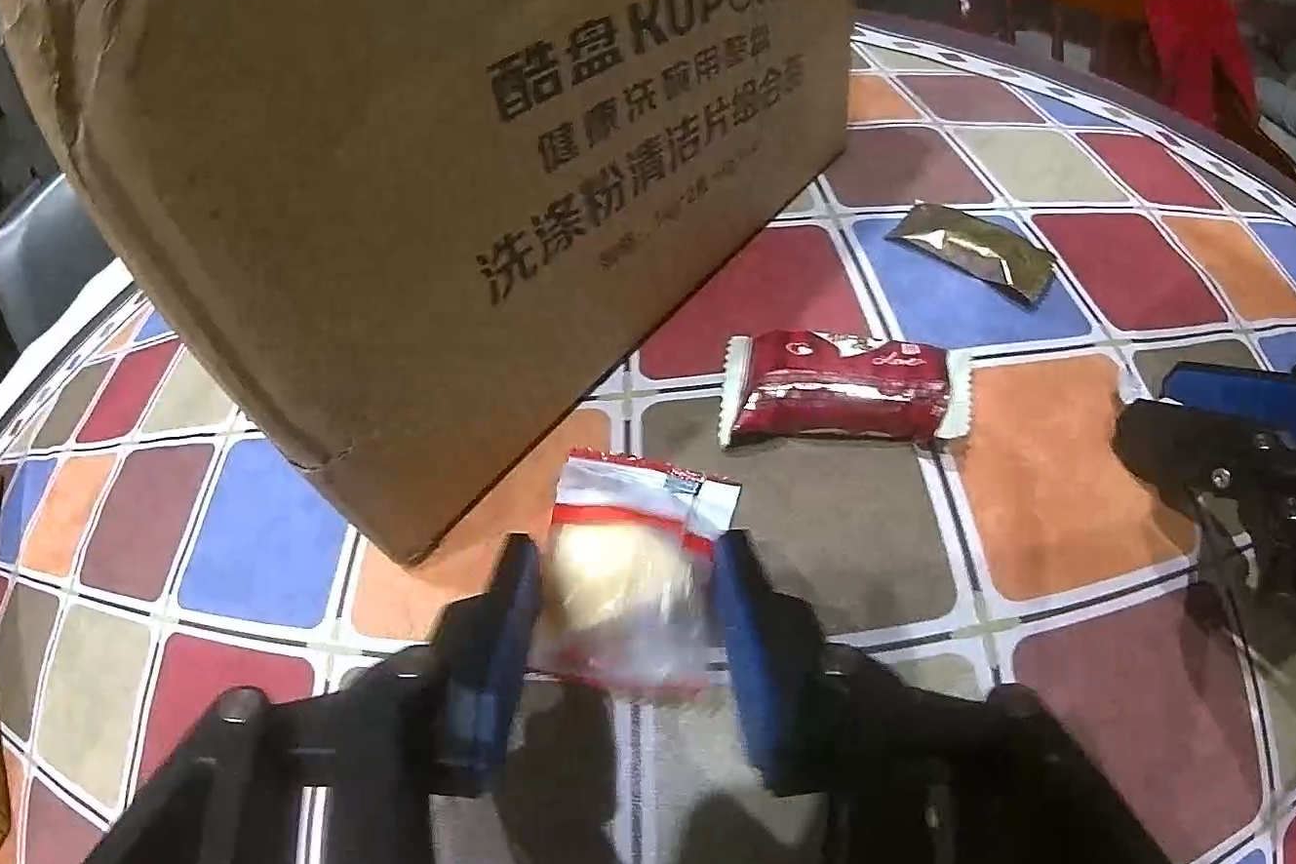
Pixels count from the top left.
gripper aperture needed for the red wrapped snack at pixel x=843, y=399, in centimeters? 2.5 cm.
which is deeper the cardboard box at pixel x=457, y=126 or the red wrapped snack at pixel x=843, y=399 The red wrapped snack.
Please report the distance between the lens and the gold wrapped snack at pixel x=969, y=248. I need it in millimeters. 164 mm.
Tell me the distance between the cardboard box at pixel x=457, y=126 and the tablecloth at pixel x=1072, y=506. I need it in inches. 6.2 in.
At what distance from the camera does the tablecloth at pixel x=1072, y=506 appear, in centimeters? 11.4 cm.
